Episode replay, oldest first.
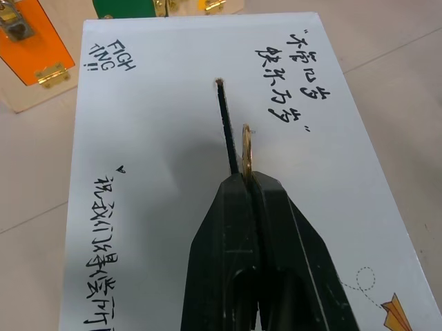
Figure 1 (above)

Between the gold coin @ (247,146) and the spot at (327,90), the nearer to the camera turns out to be the gold coin @ (247,146).
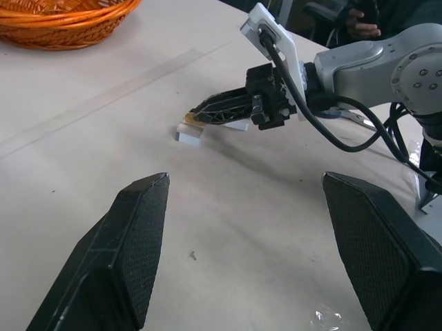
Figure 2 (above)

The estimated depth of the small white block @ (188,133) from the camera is 316mm.
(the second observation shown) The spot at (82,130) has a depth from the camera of 301mm.
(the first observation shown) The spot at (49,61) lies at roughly 253mm from the camera.
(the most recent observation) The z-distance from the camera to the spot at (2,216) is 221mm.
